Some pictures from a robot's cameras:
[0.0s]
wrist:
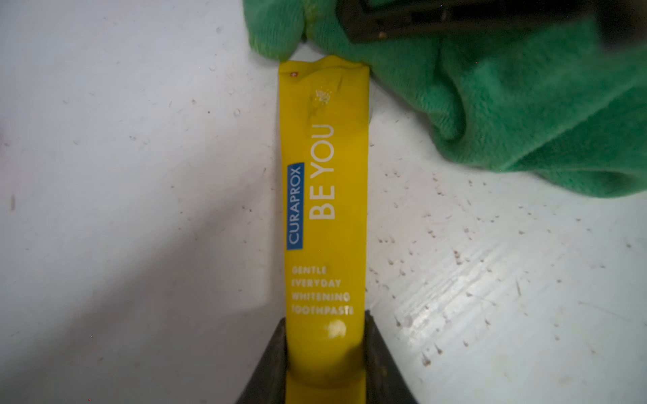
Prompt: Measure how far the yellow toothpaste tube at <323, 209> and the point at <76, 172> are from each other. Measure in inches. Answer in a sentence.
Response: Taking depth into account, the yellow toothpaste tube at <323, 209> and the point at <76, 172> are 5.0 inches apart.

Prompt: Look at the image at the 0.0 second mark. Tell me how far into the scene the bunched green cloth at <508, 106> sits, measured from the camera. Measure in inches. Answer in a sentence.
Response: The depth at the bunched green cloth at <508, 106> is 2.9 inches.

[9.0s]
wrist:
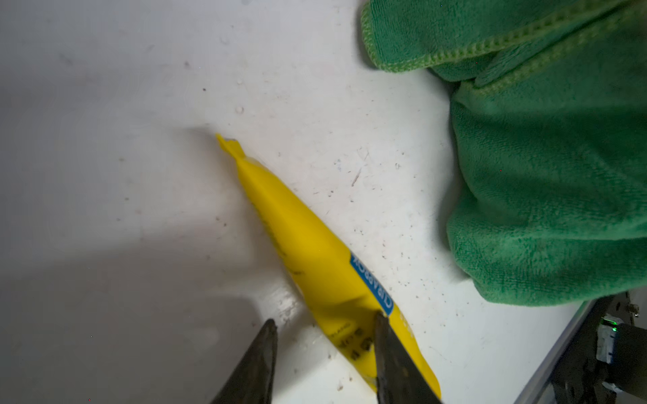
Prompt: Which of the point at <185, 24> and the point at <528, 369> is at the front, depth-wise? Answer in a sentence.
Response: Weighing the point at <185, 24> against the point at <528, 369> for camera distance, the nearer is the point at <185, 24>.

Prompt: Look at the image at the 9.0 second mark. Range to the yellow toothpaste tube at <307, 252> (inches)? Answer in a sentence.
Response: Seen from the camera, the yellow toothpaste tube at <307, 252> lies at a depth of 3.5 inches.

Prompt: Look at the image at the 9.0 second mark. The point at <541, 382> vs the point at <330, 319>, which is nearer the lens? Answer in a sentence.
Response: Depth-wise, of the point at <541, 382> and the point at <330, 319>, the nearer is the point at <330, 319>.

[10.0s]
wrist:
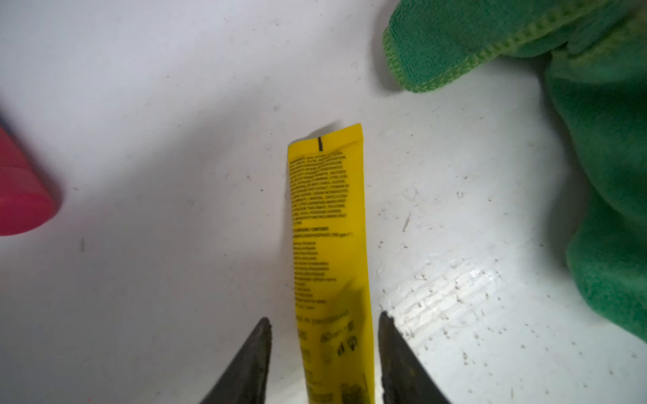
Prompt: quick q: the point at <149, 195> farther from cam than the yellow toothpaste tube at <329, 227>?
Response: yep

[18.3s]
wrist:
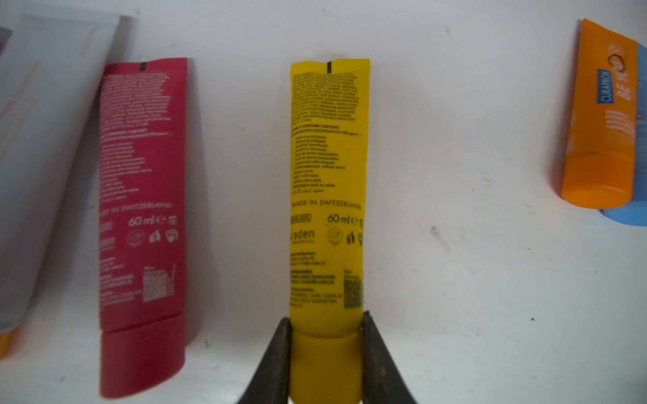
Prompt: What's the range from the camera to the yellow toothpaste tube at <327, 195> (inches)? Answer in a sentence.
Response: The estimated depth of the yellow toothpaste tube at <327, 195> from the camera is 3.6 inches.

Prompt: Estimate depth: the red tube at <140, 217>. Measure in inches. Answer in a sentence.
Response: The camera is separated from the red tube at <140, 217> by 3.9 inches.

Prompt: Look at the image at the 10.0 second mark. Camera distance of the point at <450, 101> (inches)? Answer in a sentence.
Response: From the lens, the point at <450, 101> is about 4.7 inches away.

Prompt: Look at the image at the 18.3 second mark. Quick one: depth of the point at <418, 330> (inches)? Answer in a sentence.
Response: The distance from the camera to the point at <418, 330> is 5.2 inches.

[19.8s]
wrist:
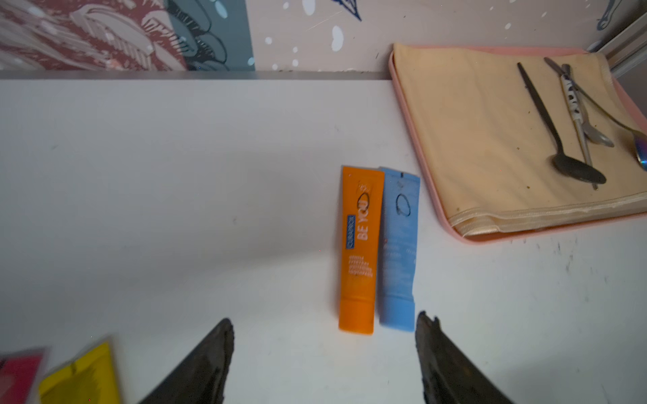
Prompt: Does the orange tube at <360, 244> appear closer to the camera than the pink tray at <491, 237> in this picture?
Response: yep

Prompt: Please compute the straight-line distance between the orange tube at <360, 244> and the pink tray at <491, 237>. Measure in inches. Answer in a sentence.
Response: The distance of the orange tube at <360, 244> from the pink tray at <491, 237> is about 5.8 inches.

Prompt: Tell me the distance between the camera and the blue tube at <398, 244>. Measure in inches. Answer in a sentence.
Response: From the viewpoint of this photo, the blue tube at <398, 244> is 8.2 inches away.

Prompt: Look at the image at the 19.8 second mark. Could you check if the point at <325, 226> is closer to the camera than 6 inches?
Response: nope

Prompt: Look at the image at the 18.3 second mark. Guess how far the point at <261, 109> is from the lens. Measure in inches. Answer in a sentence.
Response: The photo places the point at <261, 109> at a depth of 5.3 inches.

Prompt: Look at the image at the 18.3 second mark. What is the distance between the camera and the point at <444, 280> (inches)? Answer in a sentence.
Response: The z-distance from the camera to the point at <444, 280> is 5.4 inches.

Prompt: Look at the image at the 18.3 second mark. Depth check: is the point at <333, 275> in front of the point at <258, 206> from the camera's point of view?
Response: yep

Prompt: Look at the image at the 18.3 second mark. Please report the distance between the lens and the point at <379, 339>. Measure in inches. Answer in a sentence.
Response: The z-distance from the camera to the point at <379, 339> is 3.1 inches.

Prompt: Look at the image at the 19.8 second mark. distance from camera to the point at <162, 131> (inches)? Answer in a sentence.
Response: The range from the camera to the point at <162, 131> is 9.6 inches.

